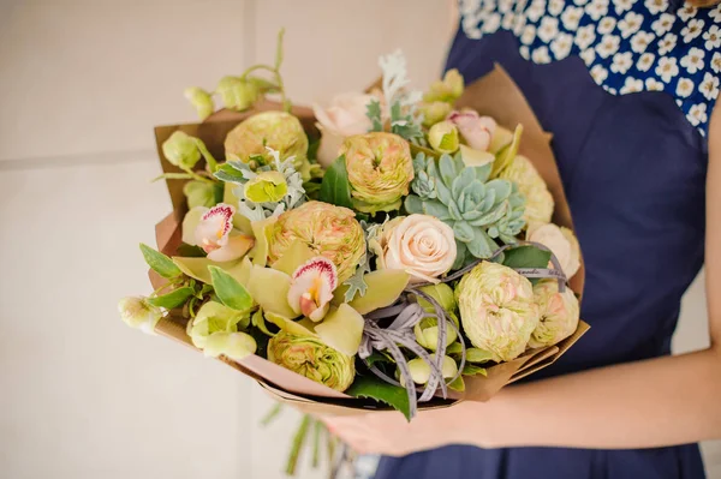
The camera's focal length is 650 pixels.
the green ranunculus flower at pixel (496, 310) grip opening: 2.7 in
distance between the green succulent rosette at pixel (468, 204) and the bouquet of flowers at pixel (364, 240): 3.5 in
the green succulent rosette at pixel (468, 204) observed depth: 19.1 in
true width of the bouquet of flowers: 12.0 in
